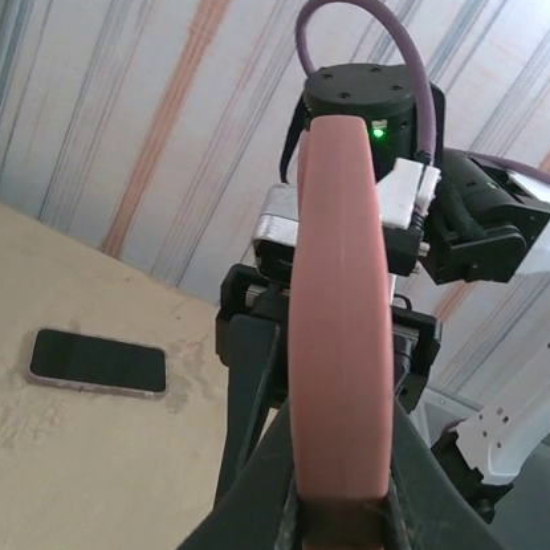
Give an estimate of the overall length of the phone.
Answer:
14.5 centimeters
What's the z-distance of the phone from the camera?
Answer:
56.0 centimeters
